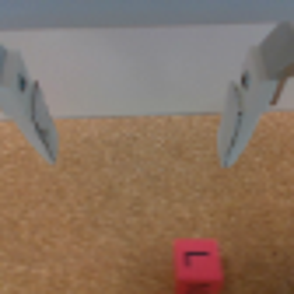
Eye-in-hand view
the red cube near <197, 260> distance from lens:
295 mm
